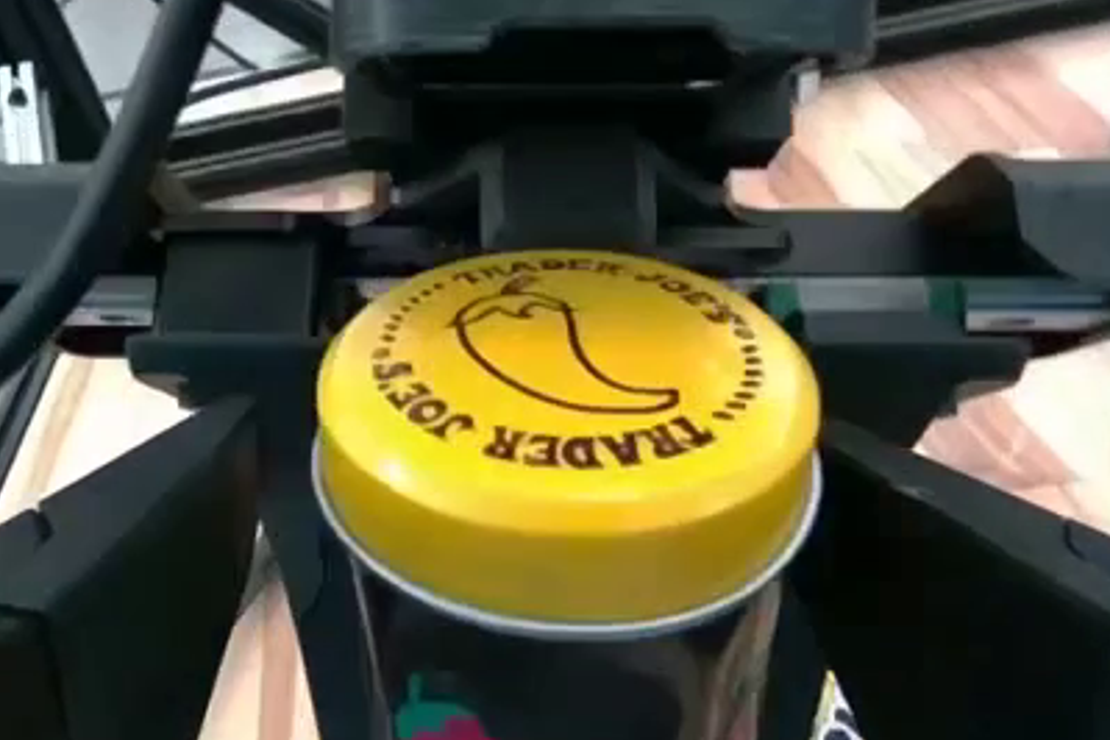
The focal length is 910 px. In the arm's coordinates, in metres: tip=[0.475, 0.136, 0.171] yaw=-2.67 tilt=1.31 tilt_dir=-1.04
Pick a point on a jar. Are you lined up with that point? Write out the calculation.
Jar: pixel (563, 477)
Where the gripper would land if it went straight down: (521, 438)
Error right in the picture ≈ 0.005 m
Error up in the picture ≈ -0.027 m
Picture right, in the arm's axes = (cos(yaw), sin(yaw)) = (cos(-2.67), sin(-2.67)) = (-0.891, -0.454)
Picture up, in the arm's axes = (-sin(yaw), cos(yaw)) = (0.454, -0.891)
Move = error right × picture right + error up × picture up = 0.005 × (-0.891, -0.454) + (-0.027) × (0.454, -0.891) = (-0.017, 0.022) m
Goal = tip + move = (0.475, 0.136) + (-0.017, 0.022) = (0.458, 0.158) m
Distance to move = √((-0.017)² + 0.022²) = 0.028 m
Lined up (within 0.02 m)? 0.028 ≥ 0.02, so no
